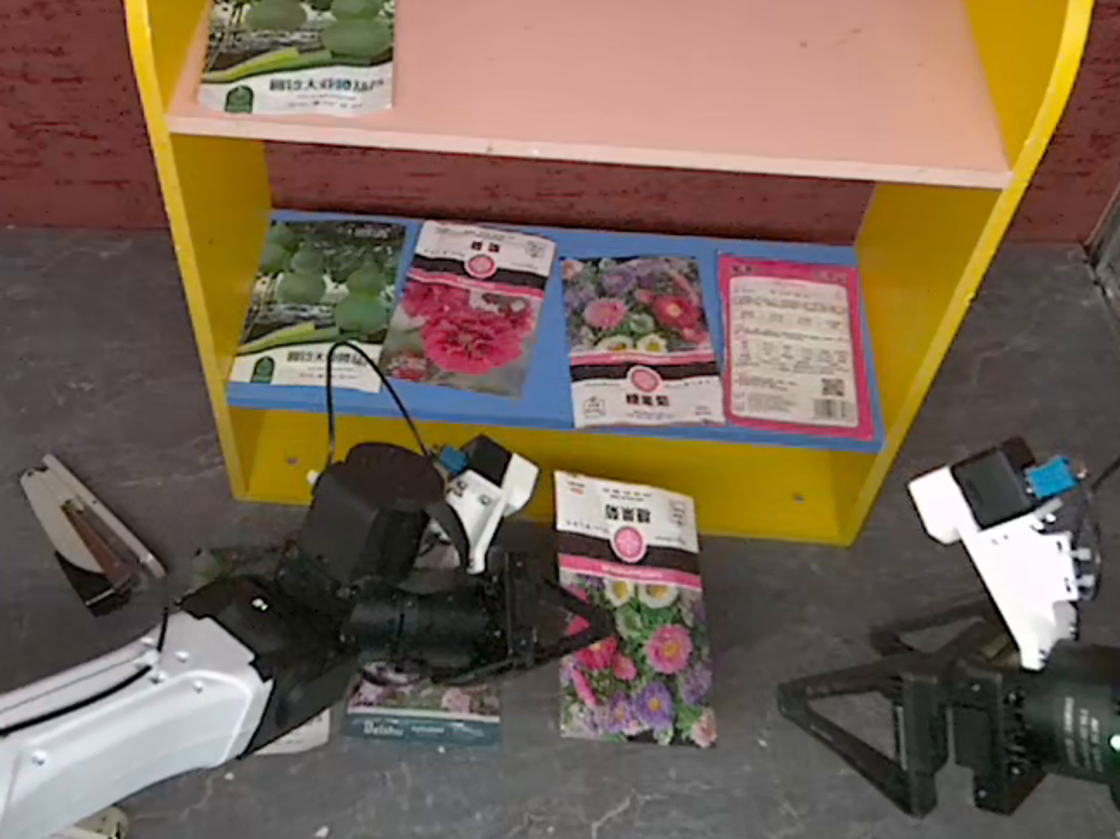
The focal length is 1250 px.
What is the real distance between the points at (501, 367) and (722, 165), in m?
0.284
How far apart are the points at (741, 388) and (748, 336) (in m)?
0.049
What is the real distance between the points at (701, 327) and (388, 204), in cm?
38.3
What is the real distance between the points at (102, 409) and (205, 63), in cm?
44.7
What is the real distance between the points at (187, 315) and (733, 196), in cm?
60.3
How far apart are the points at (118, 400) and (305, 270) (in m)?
0.231
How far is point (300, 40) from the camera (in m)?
0.773
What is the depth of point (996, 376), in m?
1.149
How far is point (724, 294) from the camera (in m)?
0.994
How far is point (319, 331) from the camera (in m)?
0.978
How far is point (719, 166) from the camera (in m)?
0.722
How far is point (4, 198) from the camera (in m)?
1.213
